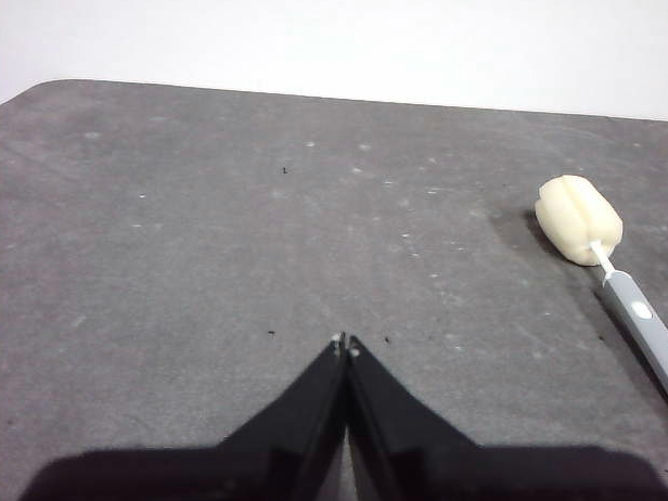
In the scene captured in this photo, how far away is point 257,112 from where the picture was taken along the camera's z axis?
25.87 inches

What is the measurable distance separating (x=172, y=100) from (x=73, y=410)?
1.692ft

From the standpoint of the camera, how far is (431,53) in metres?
0.71

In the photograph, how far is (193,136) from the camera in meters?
0.57

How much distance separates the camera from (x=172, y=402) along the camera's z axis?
0.26 meters

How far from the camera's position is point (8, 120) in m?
0.56

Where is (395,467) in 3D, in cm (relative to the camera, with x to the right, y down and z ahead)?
(0.9, 3.1, 7.0)

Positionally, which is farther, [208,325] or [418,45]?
[418,45]

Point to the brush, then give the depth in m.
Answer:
[598,247], 0.380 m

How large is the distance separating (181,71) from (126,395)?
1.865 feet

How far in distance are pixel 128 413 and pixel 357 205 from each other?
0.900 feet

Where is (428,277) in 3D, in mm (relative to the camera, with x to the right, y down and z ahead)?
(72, 20, 370)

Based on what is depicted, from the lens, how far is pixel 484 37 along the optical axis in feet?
2.30

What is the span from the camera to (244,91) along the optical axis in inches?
28.74

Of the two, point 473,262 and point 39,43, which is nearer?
point 473,262

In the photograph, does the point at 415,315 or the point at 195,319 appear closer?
the point at 195,319

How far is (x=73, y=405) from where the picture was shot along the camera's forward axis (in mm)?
251

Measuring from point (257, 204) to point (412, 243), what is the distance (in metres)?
0.14
